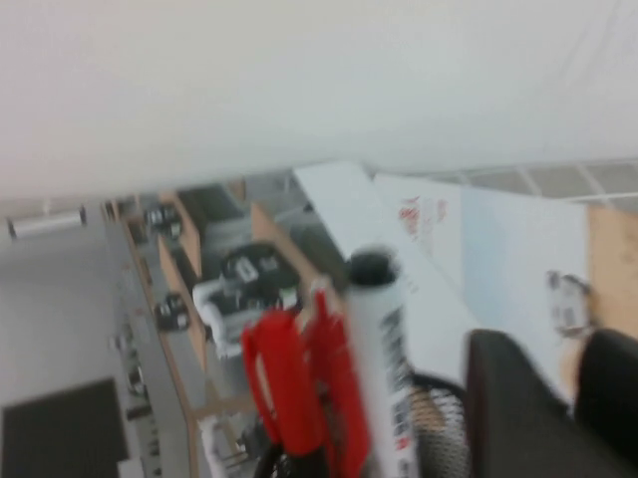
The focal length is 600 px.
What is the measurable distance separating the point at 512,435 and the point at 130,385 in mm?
248

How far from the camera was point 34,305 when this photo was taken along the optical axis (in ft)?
1.071

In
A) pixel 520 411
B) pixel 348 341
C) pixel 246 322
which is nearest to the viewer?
pixel 520 411

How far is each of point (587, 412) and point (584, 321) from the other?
239mm

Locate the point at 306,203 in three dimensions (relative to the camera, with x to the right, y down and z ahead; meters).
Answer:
(-0.004, -0.030, 0.406)

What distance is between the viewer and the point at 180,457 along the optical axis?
263 mm

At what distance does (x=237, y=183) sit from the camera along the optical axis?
1.372ft

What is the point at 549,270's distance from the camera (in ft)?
1.188

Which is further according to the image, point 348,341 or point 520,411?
point 348,341

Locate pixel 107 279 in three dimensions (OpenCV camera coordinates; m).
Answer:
(-0.116, 0.018, 0.343)

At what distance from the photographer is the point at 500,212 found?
0.409m

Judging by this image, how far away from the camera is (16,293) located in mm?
332

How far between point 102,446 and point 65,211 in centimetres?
18.1

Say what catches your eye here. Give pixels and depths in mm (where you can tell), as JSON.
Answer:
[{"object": "holder", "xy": [439, 429]}, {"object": "pen", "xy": [381, 338], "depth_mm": 172}]

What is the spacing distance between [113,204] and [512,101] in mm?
280

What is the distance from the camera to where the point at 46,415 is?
0.277m

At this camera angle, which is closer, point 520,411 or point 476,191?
point 520,411

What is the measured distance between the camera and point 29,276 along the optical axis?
34.2 centimetres
